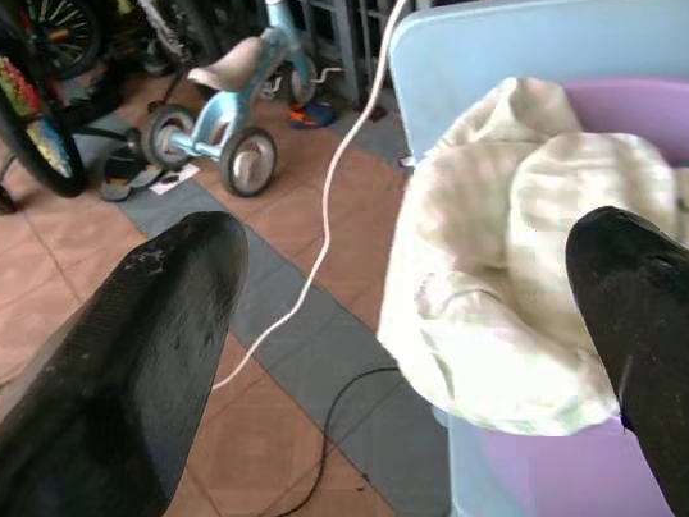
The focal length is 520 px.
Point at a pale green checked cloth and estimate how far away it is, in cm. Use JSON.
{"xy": [482, 326], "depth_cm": 26.4}
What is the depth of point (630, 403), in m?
0.081
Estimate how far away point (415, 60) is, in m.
0.469
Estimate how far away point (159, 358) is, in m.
0.064
